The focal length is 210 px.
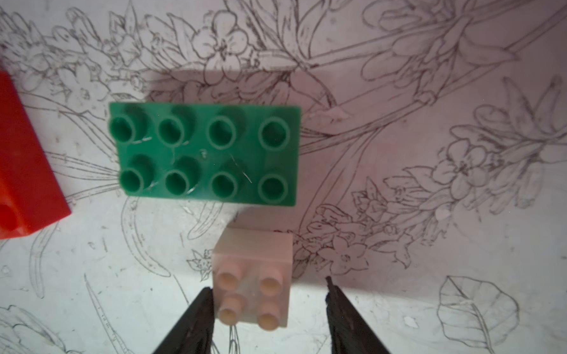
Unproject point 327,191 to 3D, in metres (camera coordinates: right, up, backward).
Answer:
(0.018, -0.006, -0.093)

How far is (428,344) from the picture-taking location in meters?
0.115

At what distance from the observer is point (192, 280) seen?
0.110m

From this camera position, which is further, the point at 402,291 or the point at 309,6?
the point at 402,291

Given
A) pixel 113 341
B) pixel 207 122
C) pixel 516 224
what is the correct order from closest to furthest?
pixel 207 122 < pixel 516 224 < pixel 113 341

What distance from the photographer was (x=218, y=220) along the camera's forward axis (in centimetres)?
9.9

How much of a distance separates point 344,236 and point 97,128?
118mm

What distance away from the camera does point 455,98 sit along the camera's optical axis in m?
0.081

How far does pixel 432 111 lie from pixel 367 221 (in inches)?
1.83

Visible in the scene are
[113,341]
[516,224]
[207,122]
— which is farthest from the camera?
[113,341]

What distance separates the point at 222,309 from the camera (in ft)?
0.274

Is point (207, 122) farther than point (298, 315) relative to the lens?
No

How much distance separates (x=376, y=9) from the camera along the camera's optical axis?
7.4 cm

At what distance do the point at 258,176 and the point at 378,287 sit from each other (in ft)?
0.265

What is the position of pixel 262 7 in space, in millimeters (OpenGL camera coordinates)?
(-7, 55, -75)

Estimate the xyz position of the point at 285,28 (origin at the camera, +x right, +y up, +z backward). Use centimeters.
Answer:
(0.1, 4.9, -7.6)

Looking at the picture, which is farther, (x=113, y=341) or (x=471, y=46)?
(x=113, y=341)

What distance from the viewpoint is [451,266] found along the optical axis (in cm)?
10.1

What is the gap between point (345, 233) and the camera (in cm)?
9.9

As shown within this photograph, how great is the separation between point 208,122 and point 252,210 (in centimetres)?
4.6

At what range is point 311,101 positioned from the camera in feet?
0.273

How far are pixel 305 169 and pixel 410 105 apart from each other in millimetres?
44

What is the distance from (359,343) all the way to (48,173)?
0.144m
